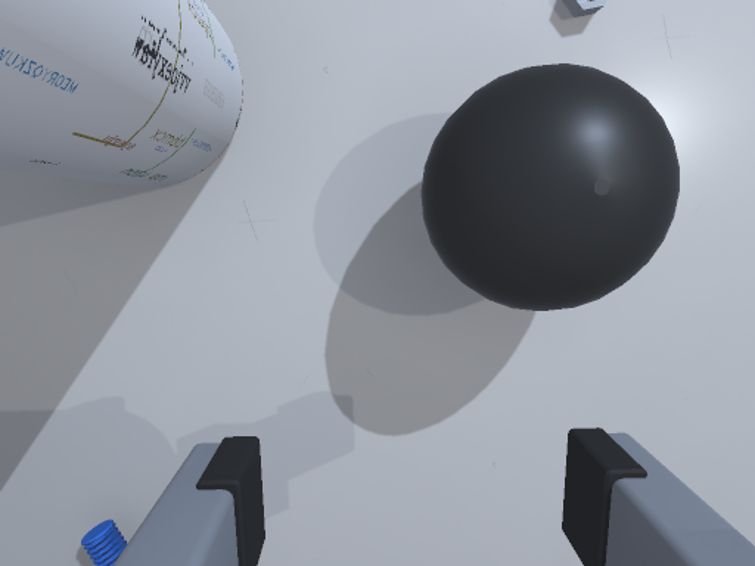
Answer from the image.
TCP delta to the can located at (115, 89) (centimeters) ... left by 5.6; up by 8.0; forward by 0.0
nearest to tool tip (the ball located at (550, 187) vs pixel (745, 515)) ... ball located at (550, 187)
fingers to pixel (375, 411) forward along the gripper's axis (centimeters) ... 7.9
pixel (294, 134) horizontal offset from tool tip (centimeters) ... left by 3.5
